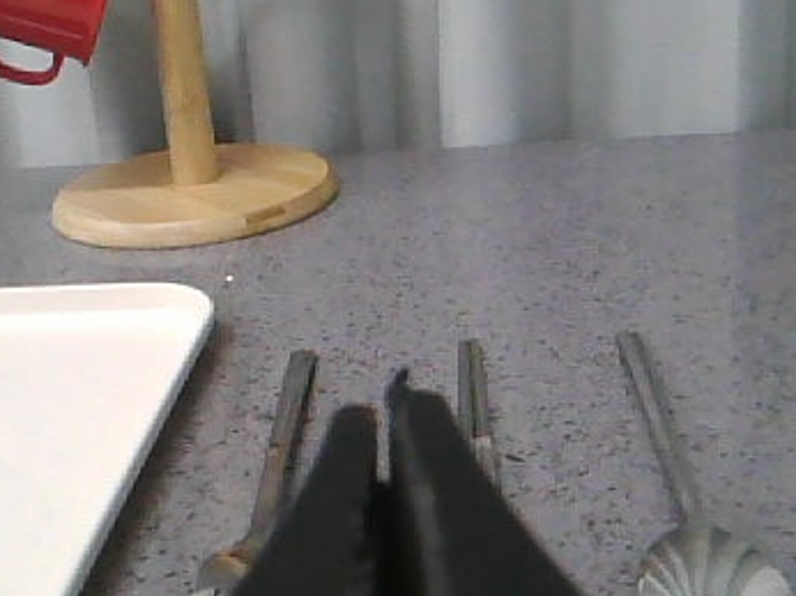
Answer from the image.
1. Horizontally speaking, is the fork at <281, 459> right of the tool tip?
no
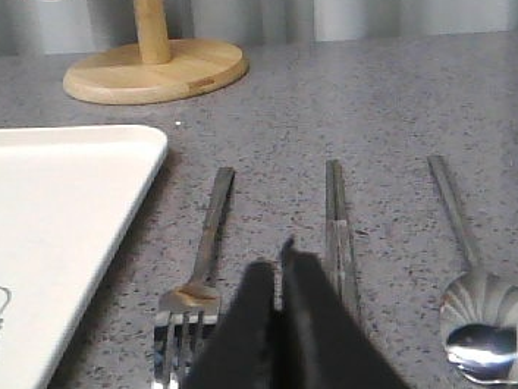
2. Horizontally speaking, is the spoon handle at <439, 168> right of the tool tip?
yes
